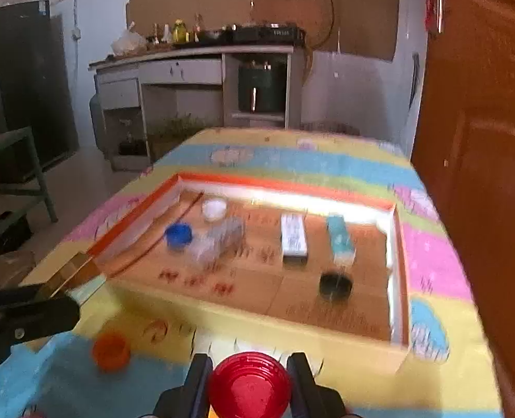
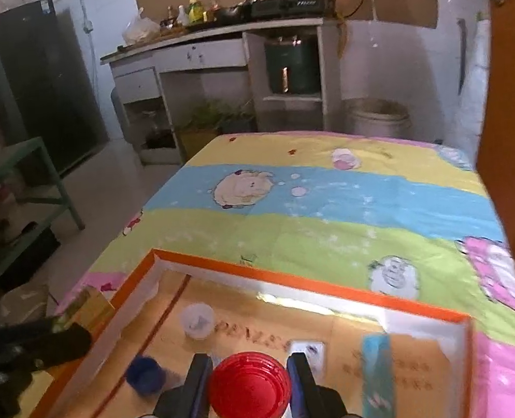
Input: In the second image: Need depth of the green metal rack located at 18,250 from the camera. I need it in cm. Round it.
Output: I'd say 120 centimeters.
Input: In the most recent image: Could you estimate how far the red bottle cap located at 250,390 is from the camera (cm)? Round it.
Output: Approximately 10 centimeters.
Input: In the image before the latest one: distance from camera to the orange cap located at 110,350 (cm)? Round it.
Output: Estimated at 21 centimeters.
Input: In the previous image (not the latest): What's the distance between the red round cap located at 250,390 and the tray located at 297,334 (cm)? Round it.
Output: About 11 centimeters apart.
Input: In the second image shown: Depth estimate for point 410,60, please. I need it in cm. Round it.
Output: It's 145 centimeters away.
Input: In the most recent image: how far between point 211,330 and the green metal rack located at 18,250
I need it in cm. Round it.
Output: Around 146 centimeters, point to point.
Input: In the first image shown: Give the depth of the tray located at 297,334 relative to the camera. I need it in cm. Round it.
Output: Depth: 21 centimeters.
